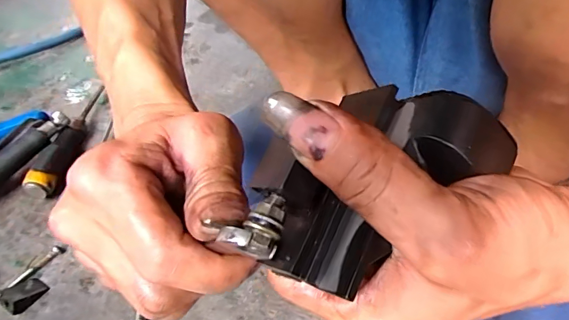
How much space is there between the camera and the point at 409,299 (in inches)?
5.44

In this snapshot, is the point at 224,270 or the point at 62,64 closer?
the point at 224,270

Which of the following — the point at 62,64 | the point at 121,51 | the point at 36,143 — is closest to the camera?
the point at 121,51

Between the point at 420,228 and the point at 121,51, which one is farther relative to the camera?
the point at 121,51

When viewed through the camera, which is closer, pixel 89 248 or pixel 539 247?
pixel 539 247

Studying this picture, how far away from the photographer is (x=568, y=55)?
0.127 meters

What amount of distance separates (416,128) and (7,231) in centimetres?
43.7

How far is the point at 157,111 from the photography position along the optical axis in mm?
235

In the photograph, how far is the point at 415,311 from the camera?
0.453ft

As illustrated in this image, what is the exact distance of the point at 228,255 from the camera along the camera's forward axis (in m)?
0.168

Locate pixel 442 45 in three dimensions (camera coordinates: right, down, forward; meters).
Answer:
(0.096, -0.069, 0.242)

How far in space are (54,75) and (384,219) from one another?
0.655m

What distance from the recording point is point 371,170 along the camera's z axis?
12.4 cm

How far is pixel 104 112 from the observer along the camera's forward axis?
57.0 cm

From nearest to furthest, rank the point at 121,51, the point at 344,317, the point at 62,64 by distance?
1. the point at 344,317
2. the point at 121,51
3. the point at 62,64

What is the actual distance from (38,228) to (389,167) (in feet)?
1.387

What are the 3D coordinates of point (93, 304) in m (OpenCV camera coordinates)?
(-0.161, 0.124, 0.378)

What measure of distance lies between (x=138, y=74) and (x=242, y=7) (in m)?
0.073

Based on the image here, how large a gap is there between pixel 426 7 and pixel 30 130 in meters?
0.446

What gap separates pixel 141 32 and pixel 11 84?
0.502m

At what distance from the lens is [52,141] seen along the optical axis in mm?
500

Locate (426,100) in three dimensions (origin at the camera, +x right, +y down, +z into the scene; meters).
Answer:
(0.054, -0.022, 0.150)

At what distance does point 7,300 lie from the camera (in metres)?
0.378
